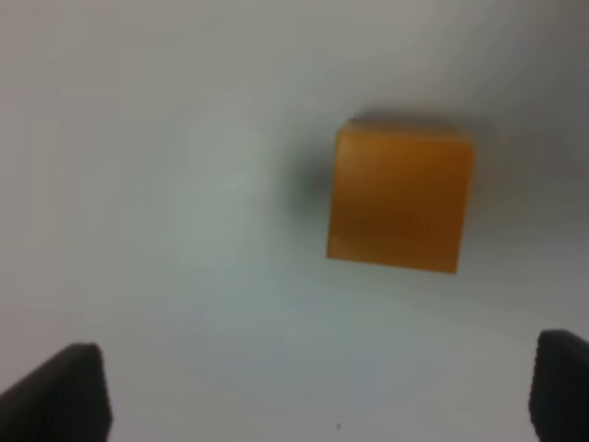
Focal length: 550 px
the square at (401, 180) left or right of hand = right
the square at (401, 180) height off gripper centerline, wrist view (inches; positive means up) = +0.9
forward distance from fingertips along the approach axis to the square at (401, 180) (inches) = 2.3
